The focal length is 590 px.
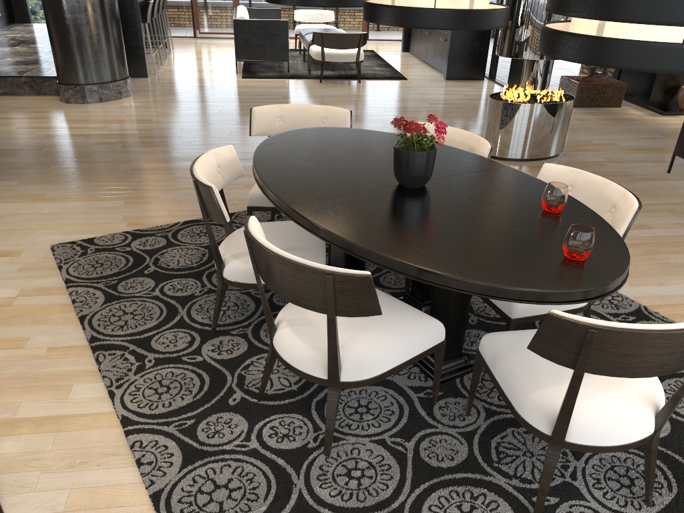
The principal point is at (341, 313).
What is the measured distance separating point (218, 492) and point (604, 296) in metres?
1.44

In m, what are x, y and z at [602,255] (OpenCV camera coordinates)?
(0.90, -0.20, 2.03)

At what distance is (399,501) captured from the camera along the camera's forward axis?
2.04 metres

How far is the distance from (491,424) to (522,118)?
381cm

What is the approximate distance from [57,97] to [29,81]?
1.31 feet

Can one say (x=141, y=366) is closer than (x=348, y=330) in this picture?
No

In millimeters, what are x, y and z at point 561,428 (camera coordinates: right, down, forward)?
(689, 363, 1853)

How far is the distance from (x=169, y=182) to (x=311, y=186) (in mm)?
2634

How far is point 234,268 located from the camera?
2696mm

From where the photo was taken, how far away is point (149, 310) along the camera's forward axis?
3.07 meters

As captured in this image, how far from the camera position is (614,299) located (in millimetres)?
3305

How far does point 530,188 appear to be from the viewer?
2604 millimetres

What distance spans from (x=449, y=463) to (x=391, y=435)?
25 centimetres

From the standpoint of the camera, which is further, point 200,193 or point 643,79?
point 643,79

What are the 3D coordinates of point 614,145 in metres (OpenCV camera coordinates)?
(2.84, -1.74, 6.13)

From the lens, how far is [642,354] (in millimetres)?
1626

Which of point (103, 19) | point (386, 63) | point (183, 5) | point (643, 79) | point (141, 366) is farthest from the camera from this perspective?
point (183, 5)

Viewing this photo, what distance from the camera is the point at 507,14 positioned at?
6.98ft

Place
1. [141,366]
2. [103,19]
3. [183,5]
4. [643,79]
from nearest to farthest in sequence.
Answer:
[141,366] < [103,19] < [643,79] < [183,5]

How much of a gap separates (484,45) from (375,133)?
262 inches

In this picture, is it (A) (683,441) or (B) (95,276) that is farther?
(B) (95,276)

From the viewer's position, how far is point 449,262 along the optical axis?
6.39 ft

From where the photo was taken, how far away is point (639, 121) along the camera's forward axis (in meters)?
7.09
